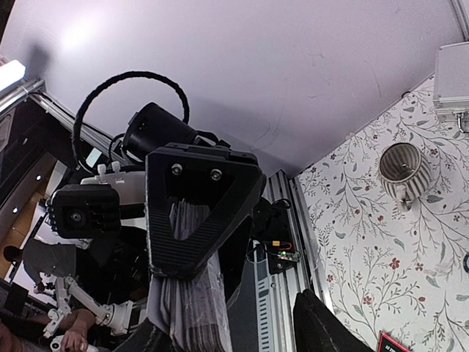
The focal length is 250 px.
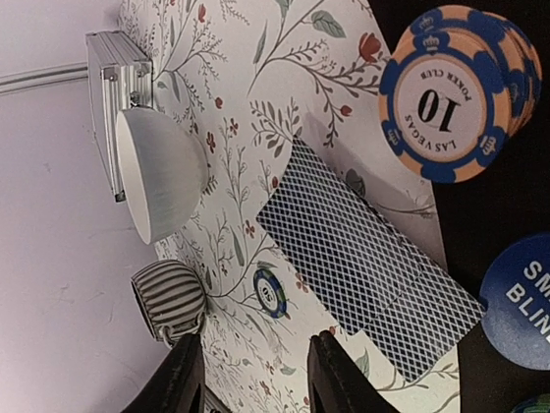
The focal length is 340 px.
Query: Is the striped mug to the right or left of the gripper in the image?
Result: Left
